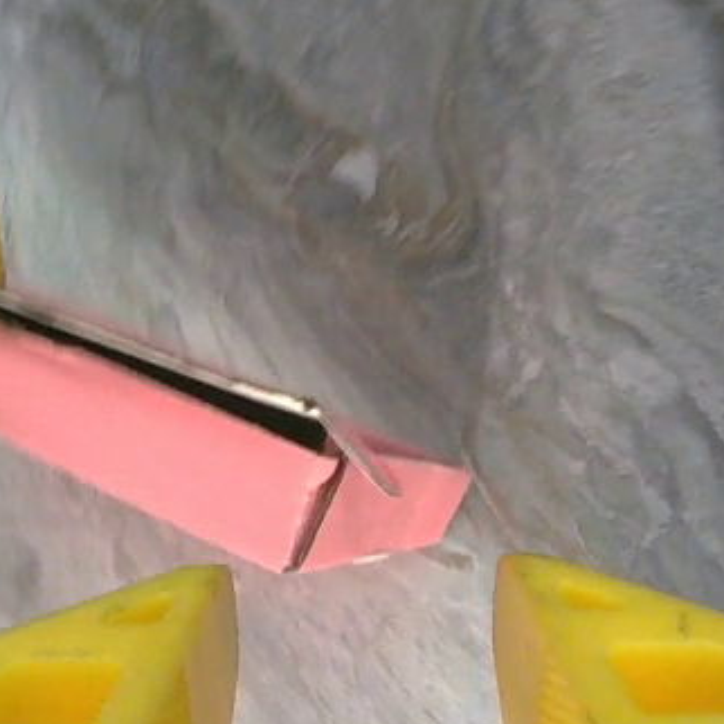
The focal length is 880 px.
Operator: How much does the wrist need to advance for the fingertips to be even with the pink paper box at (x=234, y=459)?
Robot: 8.8 cm.
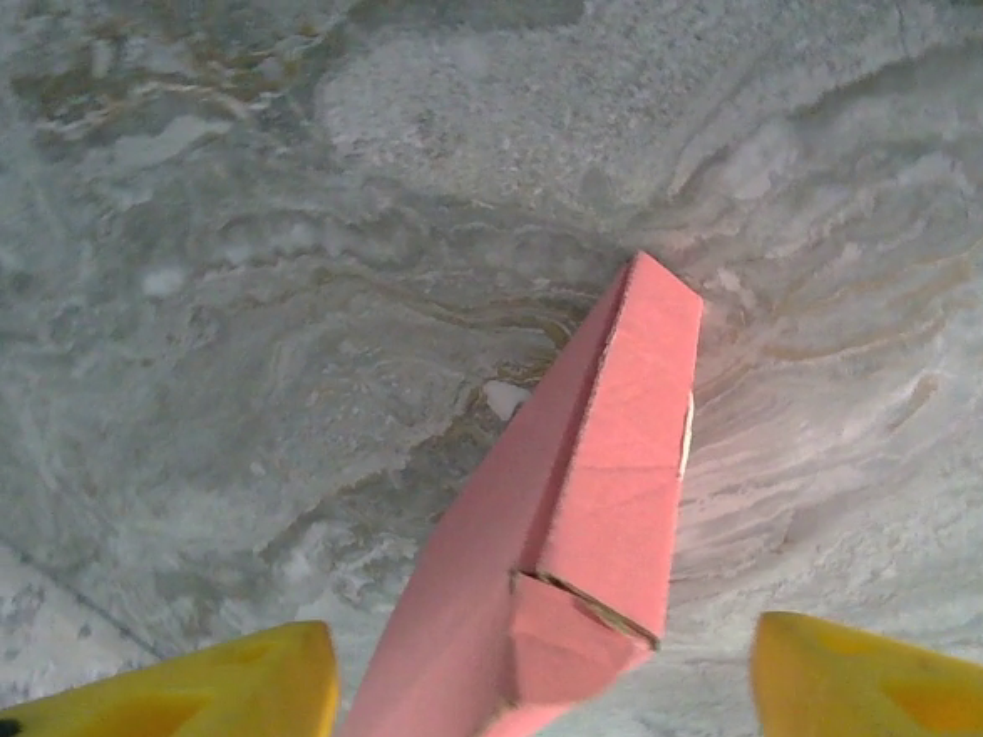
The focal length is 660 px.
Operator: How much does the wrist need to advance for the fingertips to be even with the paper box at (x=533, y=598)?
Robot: 2.1 cm.
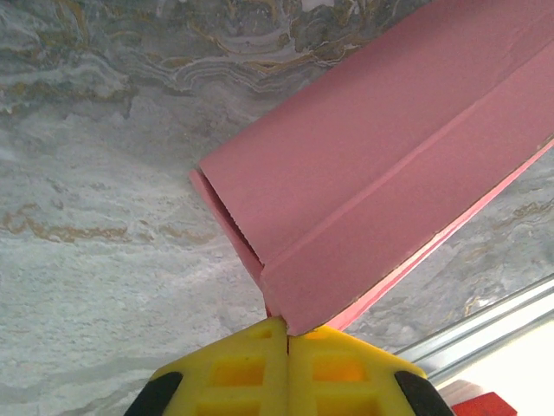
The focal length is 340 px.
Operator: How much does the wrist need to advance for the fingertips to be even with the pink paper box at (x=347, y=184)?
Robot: 2.9 cm.
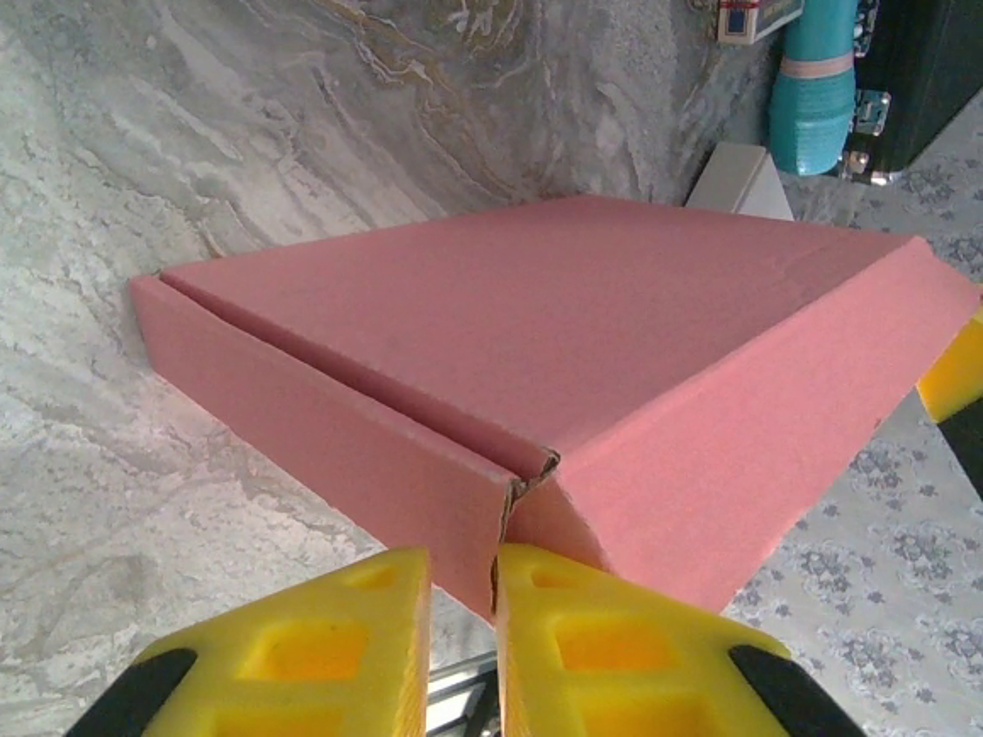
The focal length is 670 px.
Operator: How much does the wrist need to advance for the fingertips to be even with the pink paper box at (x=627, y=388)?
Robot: 2.6 cm.
